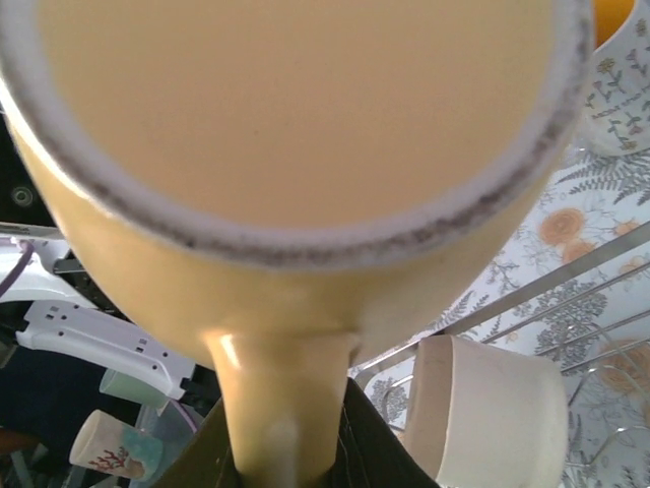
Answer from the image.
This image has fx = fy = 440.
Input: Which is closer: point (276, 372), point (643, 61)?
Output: Point (276, 372)
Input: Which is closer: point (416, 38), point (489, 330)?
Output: Point (416, 38)
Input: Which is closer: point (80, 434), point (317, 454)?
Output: Point (317, 454)
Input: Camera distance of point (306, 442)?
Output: 64 mm
